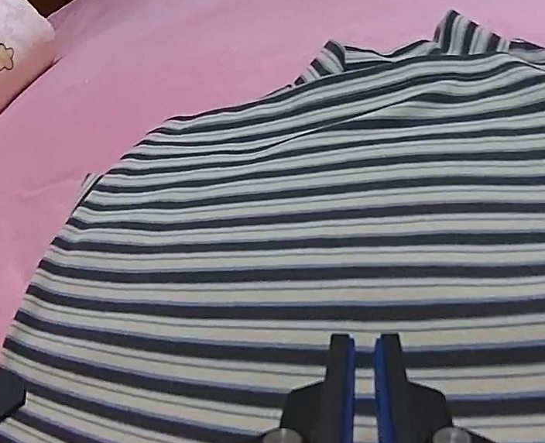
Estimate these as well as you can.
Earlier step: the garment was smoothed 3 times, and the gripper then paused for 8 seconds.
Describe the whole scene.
A striped garment in dark, pale and bluish tones is spread out over a pink cloth surface. The dark tips of a gripper reach in from the bottom edge, and part of a pale item with a small flower-like pattern shows in the top left corner.

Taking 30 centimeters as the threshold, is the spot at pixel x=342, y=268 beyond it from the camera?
No

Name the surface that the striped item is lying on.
A pink cloth surface

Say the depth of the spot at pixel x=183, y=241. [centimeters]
It's roughly 27.9 centimeters from the lens.

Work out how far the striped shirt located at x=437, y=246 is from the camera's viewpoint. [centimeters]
Roughly 20.3 centimeters.

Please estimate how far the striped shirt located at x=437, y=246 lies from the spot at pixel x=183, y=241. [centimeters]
The distance is about 14.8 centimeters.

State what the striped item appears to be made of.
It appears to be made of soft woven or knitted fabric.

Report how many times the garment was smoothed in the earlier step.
The garment was smoothed 3 times.

